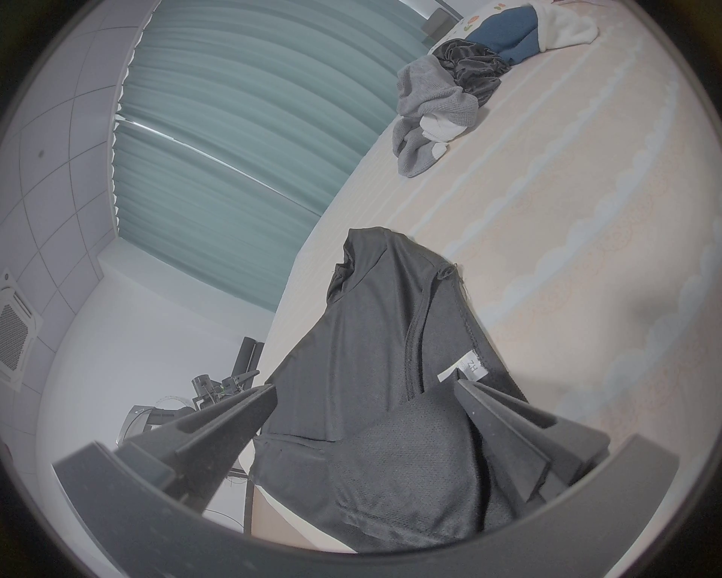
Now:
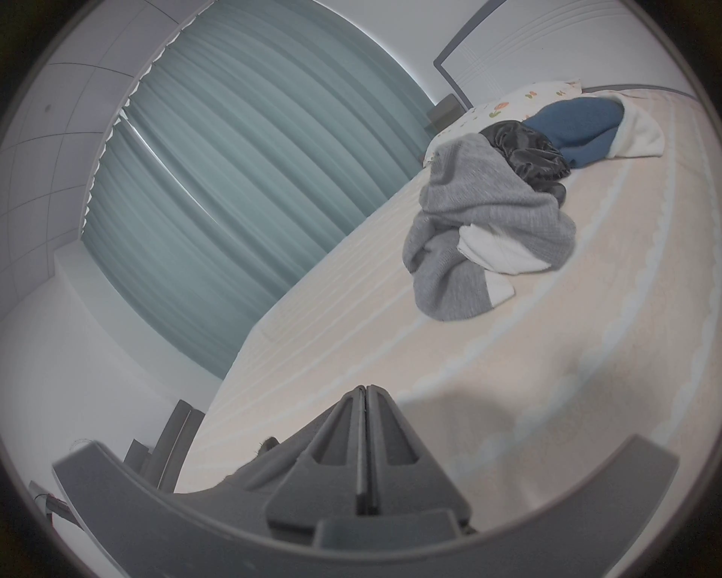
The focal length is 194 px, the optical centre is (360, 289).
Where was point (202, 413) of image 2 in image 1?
[263, 341]
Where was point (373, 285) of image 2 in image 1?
[380, 178]
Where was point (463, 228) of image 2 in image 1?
[420, 121]
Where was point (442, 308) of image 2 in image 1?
[412, 170]
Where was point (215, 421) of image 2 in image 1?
[279, 323]
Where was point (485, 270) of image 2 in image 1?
[436, 142]
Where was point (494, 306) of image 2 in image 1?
[437, 159]
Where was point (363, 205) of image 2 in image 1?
[373, 124]
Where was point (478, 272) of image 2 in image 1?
[432, 145]
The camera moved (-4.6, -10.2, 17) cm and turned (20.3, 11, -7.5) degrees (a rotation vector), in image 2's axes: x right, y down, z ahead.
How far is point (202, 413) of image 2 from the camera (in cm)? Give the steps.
In image 1: (263, 341)
Lens distortion: too large to triangulate
Estimated depth ≈ 150.4 cm
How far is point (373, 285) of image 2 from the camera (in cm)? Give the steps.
In image 1: (380, 178)
Lens distortion: too large to triangulate
Estimated depth ≈ 39.2 cm
